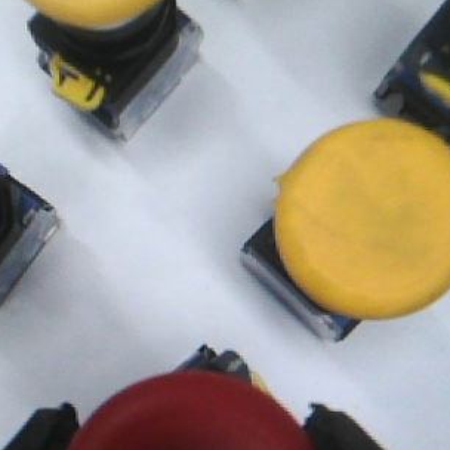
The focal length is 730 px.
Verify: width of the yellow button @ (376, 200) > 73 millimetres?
No.
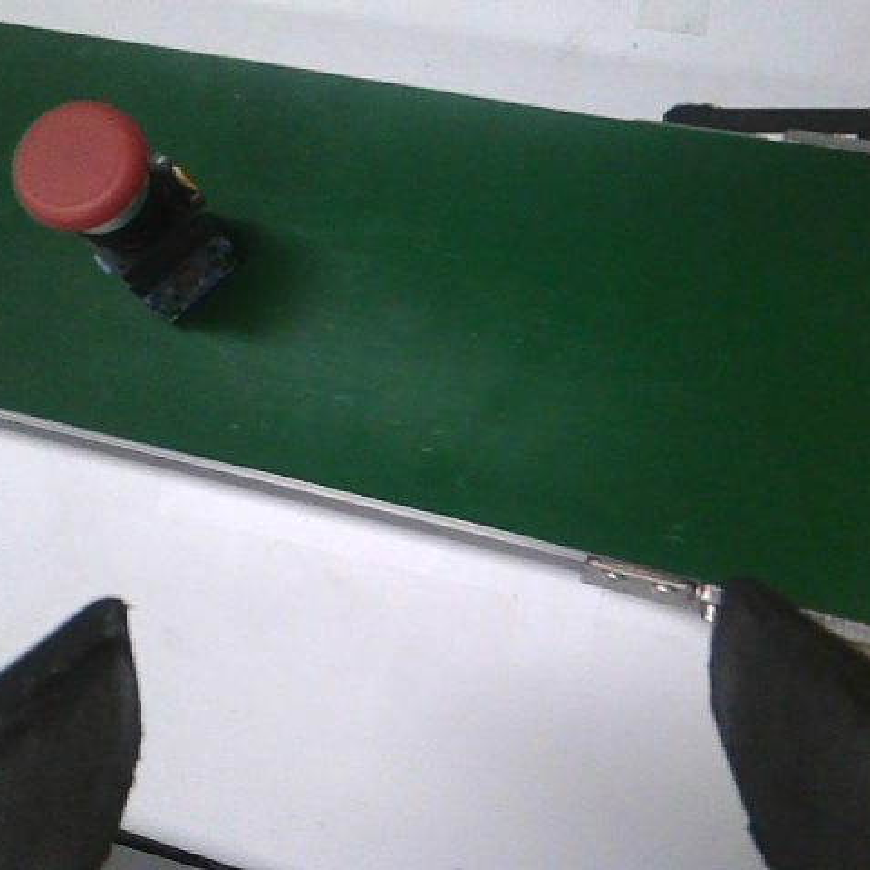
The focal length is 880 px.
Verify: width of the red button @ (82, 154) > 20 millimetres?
Yes.
